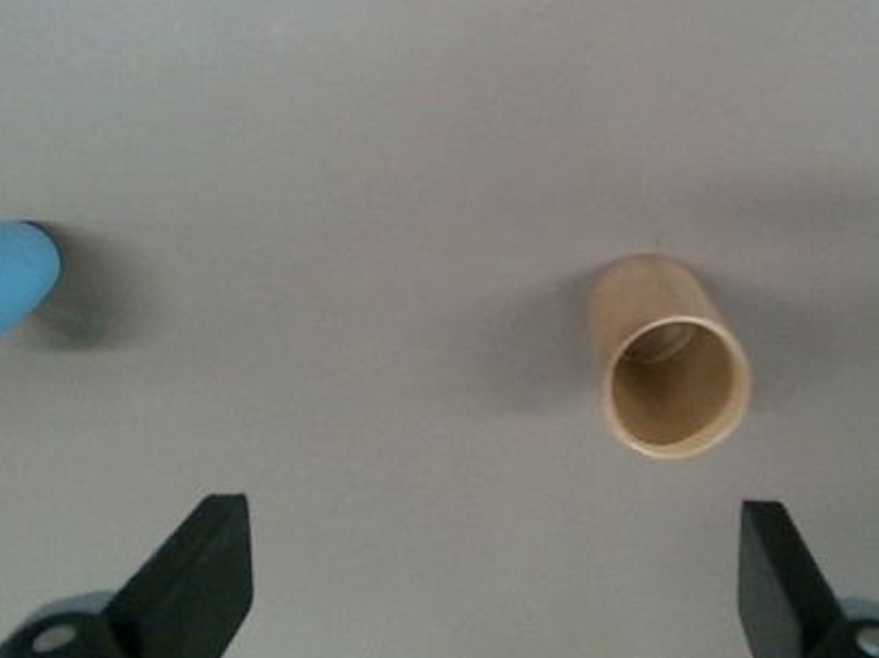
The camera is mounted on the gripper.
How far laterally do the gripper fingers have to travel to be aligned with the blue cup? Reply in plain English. Roughly 306 mm left.
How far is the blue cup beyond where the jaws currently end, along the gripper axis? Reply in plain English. 317 mm.
